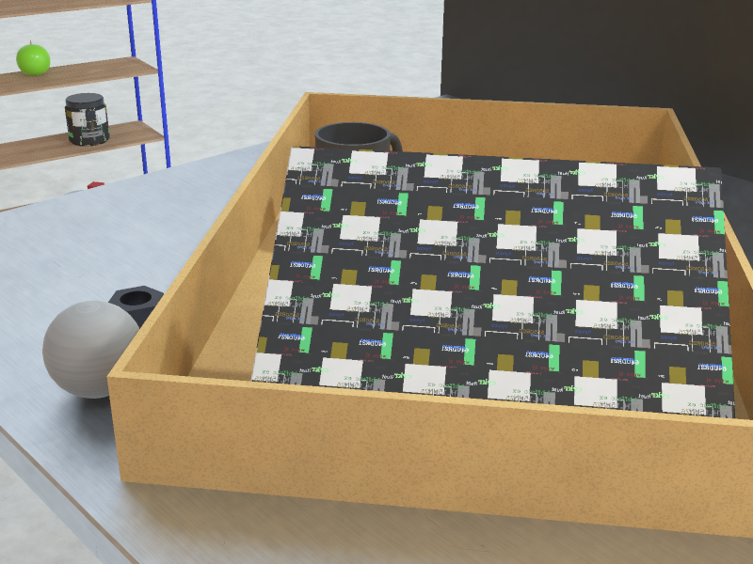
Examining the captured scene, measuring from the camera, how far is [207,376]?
0.698 meters

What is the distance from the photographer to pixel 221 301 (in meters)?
0.776

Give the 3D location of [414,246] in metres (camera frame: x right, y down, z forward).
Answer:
(0.025, -0.023, 0.636)

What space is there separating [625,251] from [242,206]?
33.8 cm

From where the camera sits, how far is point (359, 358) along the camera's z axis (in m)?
0.604

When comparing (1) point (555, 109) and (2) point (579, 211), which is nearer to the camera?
(2) point (579, 211)

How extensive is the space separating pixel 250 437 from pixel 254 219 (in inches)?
13.16

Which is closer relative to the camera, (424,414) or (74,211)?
(424,414)

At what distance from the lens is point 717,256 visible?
0.618 metres

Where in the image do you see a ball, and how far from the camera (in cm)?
(87, 346), 63.8 cm

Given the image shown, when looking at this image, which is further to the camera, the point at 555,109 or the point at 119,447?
the point at 555,109

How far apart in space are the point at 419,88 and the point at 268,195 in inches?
116.13

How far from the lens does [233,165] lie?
1.097 meters

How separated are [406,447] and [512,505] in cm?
7.1

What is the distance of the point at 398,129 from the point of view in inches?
43.08

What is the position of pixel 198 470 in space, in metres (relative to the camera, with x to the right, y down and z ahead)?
(-0.106, 0.113, 0.586)

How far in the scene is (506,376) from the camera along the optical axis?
0.592m

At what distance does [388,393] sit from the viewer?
550 millimetres
